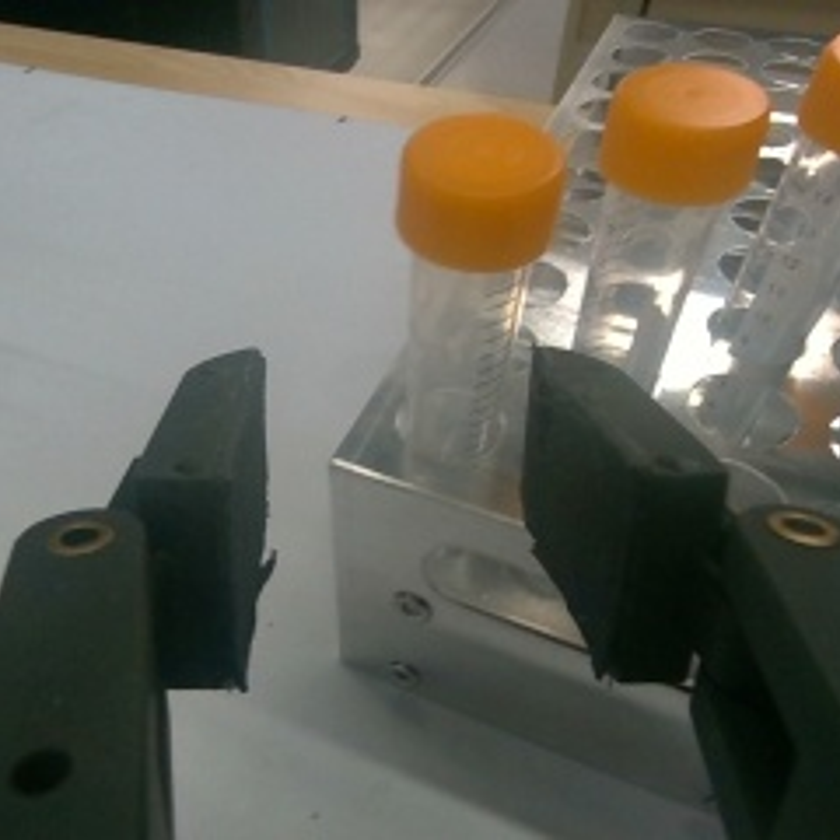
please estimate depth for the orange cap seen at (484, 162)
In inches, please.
3.7 inches

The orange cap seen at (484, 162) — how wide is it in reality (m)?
0.020 metres

